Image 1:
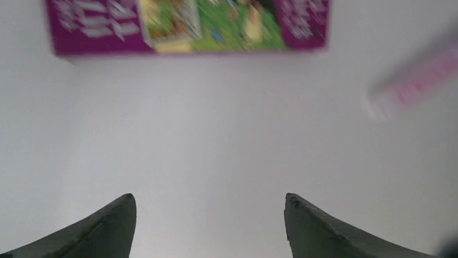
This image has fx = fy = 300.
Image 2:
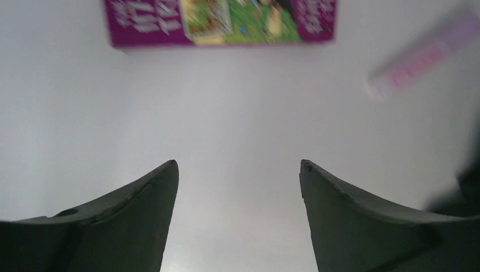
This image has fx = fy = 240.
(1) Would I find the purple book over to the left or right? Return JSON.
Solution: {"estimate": "left"}
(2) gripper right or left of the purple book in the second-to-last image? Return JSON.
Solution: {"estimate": "right"}
